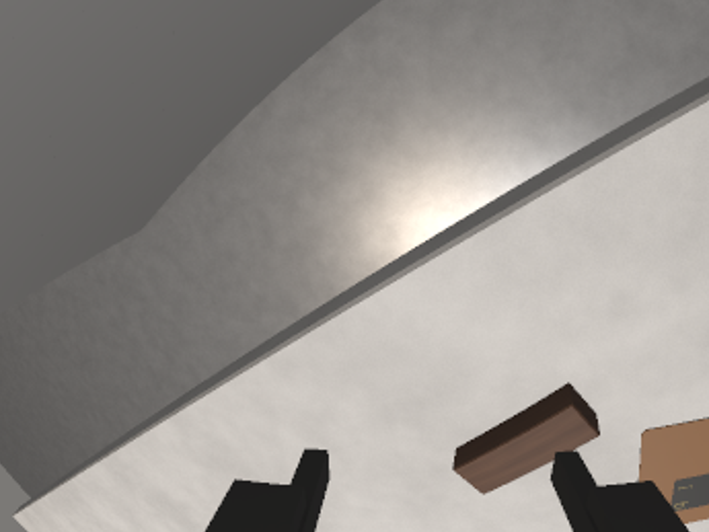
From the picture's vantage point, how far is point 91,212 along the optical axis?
82.9 centimetres

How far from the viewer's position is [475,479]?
0.189 m

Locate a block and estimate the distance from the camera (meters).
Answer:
(527, 440), 0.172 meters

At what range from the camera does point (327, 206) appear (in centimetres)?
107.2

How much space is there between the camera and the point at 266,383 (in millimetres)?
225

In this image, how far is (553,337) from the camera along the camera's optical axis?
16.8 cm

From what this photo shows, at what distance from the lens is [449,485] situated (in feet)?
0.711

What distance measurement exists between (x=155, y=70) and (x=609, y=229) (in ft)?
1.967

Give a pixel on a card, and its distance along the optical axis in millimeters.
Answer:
(691, 463), 167 millimeters

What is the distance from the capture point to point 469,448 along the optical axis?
0.637 feet

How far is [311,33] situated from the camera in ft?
2.659

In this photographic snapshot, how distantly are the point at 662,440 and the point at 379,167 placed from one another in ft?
2.911

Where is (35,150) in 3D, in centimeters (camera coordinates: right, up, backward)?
(-41.1, 15.3, -47.8)

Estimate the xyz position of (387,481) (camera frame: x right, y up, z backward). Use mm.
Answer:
(16, -117, -229)
